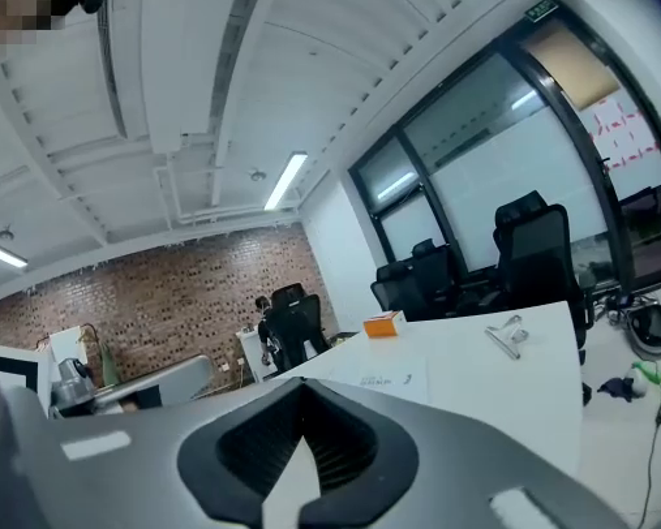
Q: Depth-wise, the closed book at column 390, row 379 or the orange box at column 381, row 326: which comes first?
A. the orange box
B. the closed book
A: B
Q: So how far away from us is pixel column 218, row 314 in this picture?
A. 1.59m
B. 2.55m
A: B
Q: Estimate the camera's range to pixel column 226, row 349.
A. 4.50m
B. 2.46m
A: B
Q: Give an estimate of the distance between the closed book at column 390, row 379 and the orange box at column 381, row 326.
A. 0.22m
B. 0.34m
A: B
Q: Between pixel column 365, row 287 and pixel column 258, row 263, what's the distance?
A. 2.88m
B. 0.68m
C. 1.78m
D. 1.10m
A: C
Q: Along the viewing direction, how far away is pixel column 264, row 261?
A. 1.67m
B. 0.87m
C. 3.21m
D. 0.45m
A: C
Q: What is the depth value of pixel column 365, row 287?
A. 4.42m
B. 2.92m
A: B
